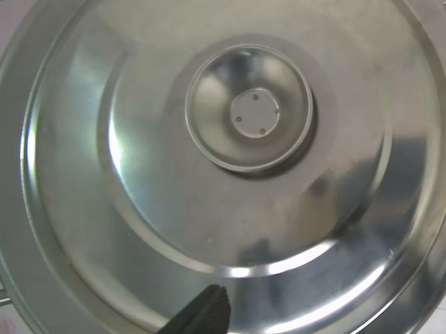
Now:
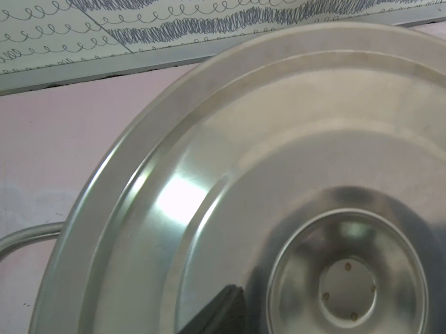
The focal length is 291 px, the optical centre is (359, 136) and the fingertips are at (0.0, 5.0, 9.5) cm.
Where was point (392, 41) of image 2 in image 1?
out of view
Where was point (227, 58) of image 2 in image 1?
out of view
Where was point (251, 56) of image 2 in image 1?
out of view
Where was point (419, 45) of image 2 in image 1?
out of view
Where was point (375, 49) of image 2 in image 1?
out of view
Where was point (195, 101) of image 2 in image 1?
out of view
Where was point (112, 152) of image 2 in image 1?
[29, 24]
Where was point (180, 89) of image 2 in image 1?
out of view
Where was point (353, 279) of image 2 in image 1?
[260, 107]
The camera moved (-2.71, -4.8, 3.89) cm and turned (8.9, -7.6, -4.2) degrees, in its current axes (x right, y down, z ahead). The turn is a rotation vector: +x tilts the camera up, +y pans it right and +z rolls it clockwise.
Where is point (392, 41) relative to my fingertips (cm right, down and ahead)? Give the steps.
Same point in image 1: out of view, so can't triangulate
Depth by eye ≈ 15.9 cm
Right of the camera ≈ 1.8 cm
Down from the camera ≈ -4.9 cm
From the fingertips = (right, down, depth) − fingertips = (1.8, -4.9, 15.9) − (0.0, 5.0, 9.5) = (1.8, -9.9, 6.4) cm
Would closing now pinch that exact spot? no
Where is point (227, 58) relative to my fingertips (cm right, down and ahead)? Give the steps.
Same point in image 1: out of view, so can't triangulate
Depth by eye ≈ 15.5 cm
Right of the camera ≈ -7.0 cm
Down from the camera ≈ -3.9 cm
From the fingertips = (right, down, depth) − fingertips = (-7.0, -3.9, 15.5) − (0.0, 5.0, 9.5) = (-7.0, -8.9, 6.0) cm
Would closing now pinch that exact spot? no
